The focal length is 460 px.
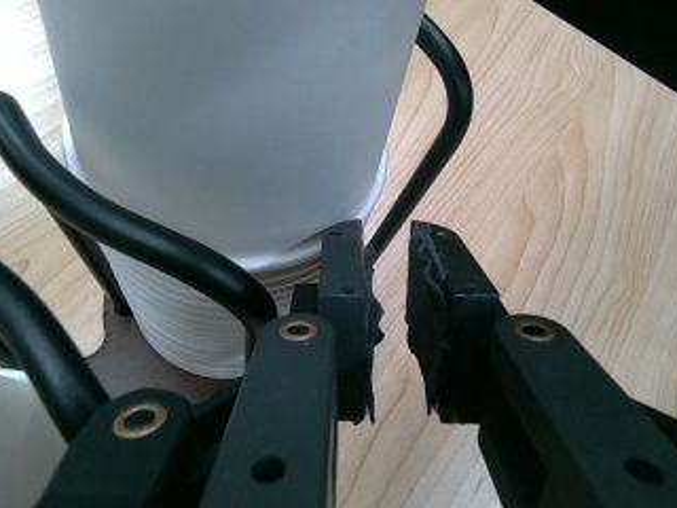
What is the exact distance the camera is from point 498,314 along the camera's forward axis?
75mm

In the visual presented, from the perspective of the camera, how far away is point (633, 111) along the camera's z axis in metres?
0.335

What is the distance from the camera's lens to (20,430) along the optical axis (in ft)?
0.279

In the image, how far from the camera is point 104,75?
0.068 metres

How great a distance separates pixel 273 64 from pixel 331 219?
0.033 m

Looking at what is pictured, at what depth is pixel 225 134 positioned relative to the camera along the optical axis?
73mm

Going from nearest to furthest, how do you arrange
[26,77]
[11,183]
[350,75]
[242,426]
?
[242,426], [350,75], [11,183], [26,77]

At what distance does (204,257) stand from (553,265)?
22.6cm

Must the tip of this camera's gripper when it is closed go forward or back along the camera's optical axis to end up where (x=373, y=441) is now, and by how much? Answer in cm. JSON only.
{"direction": "forward", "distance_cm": 7.6}

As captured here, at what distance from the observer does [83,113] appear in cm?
7.8

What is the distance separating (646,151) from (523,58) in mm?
109

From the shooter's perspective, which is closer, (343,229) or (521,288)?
(343,229)

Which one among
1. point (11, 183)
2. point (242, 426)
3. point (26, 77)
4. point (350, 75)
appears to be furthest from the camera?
point (26, 77)

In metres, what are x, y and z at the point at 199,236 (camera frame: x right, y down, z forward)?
(-0.028, -0.004, 0.092)

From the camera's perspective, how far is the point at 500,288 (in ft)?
0.774

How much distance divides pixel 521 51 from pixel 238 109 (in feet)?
1.102

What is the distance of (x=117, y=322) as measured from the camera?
0.573 ft

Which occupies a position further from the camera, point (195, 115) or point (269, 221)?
point (269, 221)

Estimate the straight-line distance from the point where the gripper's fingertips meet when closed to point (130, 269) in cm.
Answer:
6.2

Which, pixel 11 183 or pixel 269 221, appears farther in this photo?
pixel 11 183

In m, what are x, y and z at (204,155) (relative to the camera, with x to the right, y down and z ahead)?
(-0.022, -0.016, 0.076)

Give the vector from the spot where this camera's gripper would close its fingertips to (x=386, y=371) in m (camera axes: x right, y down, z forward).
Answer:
(0.011, 0.050, 0.091)

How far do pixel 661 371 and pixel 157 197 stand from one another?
0.258m

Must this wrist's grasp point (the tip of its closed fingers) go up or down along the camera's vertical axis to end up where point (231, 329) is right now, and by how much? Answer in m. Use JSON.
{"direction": "down", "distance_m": 0.019}

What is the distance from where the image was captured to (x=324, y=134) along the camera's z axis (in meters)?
0.079

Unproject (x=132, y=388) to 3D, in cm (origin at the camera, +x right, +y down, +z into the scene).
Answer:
(-7.5, 4.9, 16.6)

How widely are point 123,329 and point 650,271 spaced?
0.911ft
